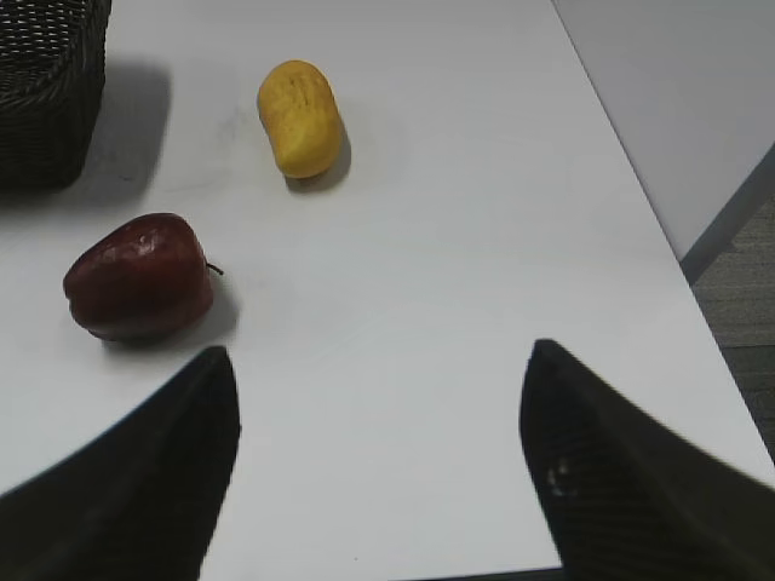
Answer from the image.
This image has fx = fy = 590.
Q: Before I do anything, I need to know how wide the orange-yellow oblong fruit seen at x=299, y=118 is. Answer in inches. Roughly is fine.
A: 2in
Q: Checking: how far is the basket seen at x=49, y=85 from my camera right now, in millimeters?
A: 373mm
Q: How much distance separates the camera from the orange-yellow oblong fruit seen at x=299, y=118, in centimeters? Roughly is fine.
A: 44cm
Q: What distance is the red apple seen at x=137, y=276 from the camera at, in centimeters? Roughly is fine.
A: 34cm
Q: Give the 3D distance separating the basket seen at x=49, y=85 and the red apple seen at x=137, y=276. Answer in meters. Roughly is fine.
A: 0.14m
